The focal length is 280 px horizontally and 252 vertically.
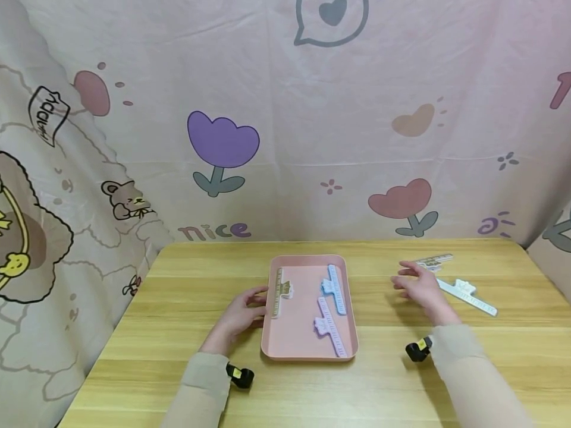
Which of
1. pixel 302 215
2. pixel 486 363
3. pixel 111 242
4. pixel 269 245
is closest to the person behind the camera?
pixel 486 363

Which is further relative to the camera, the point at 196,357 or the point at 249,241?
the point at 249,241

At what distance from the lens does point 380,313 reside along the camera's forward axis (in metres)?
0.607

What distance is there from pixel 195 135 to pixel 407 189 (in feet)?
1.595

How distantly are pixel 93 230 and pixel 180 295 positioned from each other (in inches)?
9.94

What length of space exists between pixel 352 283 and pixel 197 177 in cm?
46.2

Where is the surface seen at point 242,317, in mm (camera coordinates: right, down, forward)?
(-81, 218, 526)

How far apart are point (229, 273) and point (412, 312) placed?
450 millimetres

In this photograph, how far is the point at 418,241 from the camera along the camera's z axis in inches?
30.32

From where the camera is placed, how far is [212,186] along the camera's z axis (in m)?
0.653

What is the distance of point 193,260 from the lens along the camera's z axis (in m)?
0.764

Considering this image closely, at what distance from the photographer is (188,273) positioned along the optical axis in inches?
28.77

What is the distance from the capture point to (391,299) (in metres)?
0.629

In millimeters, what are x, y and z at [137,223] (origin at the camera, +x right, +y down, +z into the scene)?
(-377, 27, 713)

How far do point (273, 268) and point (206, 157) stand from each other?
33.5cm

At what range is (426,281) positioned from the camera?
535 mm

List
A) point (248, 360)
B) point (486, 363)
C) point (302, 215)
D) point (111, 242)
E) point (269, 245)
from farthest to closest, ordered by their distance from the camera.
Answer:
point (269, 245)
point (302, 215)
point (111, 242)
point (248, 360)
point (486, 363)

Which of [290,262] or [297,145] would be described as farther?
[290,262]

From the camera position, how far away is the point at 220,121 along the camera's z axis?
1.727 feet

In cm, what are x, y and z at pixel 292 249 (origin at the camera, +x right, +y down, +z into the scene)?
(1.9, 11.0, 76.0)

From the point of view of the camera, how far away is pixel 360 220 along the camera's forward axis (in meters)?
0.717

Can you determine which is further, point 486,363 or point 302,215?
point 302,215

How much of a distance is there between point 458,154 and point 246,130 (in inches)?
17.68
